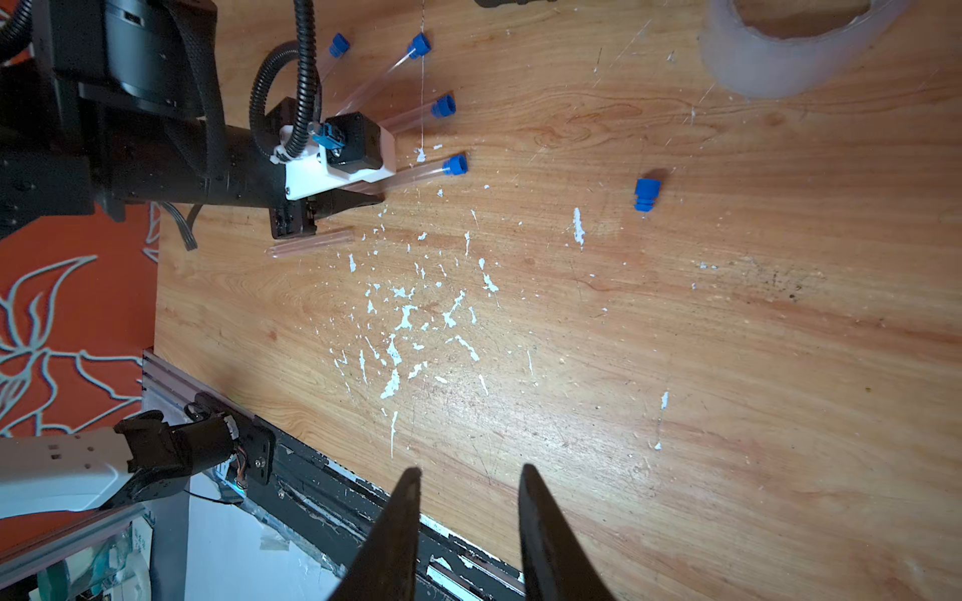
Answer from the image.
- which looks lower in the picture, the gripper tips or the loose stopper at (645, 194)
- The gripper tips.
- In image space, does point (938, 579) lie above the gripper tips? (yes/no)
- No.
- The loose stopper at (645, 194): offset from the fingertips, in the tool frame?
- Right by 4.9 in, then up by 1.5 in, then forward by 7.3 in.
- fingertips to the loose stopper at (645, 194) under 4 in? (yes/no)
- No.
